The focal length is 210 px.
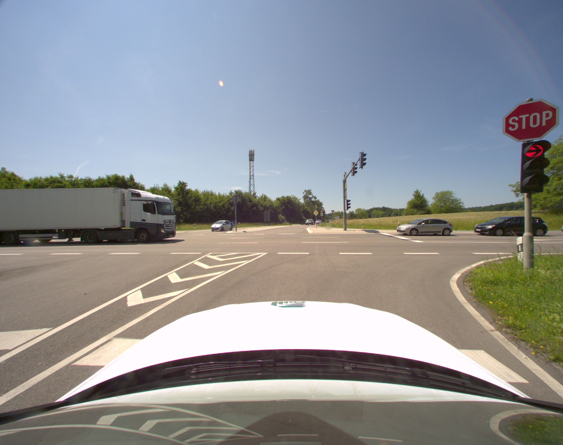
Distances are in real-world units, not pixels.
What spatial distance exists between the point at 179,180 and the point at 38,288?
54.8m

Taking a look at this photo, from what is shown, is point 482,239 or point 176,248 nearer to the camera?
point 176,248

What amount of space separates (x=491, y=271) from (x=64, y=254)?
16.7 meters

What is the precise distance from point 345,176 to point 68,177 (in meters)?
58.5

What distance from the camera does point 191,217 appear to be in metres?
50.4

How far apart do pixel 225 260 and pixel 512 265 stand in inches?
335

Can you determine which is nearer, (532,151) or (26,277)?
(532,151)

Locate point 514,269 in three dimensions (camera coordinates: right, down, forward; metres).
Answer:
(5.33, 1.11, 4.89)

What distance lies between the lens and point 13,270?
7.07 m

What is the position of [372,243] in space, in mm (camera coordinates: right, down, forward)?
(5513, 1377, 13300)

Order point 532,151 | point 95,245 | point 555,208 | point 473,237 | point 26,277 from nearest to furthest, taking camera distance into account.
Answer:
point 532,151 → point 26,277 → point 95,245 → point 473,237 → point 555,208

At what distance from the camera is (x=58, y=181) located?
4214 cm

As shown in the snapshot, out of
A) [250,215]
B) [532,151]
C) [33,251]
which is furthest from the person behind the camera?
[250,215]

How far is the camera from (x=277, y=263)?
24.8 ft

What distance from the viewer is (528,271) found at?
483 centimetres

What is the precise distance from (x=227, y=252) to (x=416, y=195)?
3302 inches

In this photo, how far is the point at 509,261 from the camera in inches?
225

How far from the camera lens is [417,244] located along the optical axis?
40.3 ft

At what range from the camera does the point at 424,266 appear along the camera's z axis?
6943 mm

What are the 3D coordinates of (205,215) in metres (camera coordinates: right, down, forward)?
(-19.91, -1.51, 52.62)

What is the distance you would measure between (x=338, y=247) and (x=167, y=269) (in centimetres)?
821

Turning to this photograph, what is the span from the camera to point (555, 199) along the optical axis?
95.8ft

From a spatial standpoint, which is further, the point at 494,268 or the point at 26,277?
the point at 26,277
